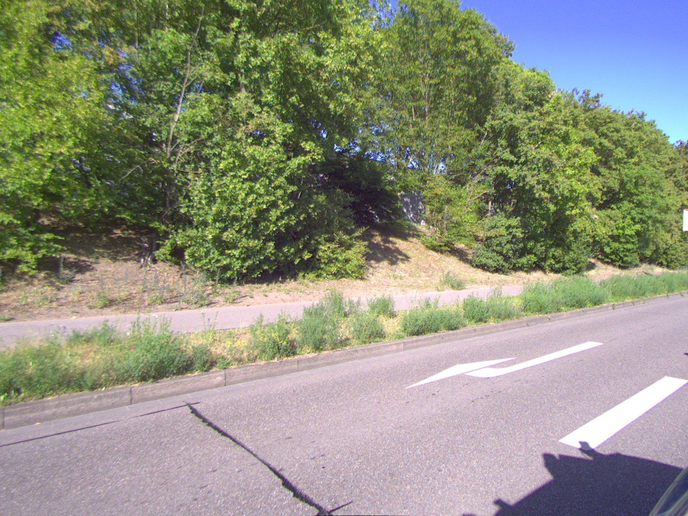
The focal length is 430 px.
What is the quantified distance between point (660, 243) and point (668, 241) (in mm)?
2480

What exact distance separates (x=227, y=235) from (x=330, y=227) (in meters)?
3.79

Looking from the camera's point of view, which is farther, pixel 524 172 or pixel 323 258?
pixel 524 172

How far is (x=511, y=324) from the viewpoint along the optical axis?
9.00 metres

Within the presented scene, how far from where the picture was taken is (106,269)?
32.0 feet

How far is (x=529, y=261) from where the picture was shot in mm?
19287

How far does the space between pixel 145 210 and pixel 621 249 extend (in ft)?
93.0

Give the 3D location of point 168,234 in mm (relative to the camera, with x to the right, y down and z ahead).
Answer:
(-4422, -568, 10941)

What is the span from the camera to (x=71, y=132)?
854 cm

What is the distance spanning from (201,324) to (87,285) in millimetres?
3340

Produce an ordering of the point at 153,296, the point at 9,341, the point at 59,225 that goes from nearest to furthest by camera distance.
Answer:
the point at 9,341, the point at 153,296, the point at 59,225

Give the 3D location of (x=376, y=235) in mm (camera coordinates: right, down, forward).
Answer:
(1369, -894, 17731)

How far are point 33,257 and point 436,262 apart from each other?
1288cm

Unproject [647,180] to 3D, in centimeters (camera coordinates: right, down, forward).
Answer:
(1923, -471, 2628)

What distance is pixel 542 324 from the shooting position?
9521 millimetres

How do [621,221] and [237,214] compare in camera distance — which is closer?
[237,214]

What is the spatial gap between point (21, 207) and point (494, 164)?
1631 cm

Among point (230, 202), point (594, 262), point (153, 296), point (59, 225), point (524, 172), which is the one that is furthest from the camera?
point (594, 262)

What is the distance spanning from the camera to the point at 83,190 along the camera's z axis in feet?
30.0

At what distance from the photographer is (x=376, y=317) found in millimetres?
8317

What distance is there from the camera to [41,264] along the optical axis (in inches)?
365

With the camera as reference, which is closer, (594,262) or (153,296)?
(153,296)

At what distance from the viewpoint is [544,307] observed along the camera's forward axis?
10101 millimetres
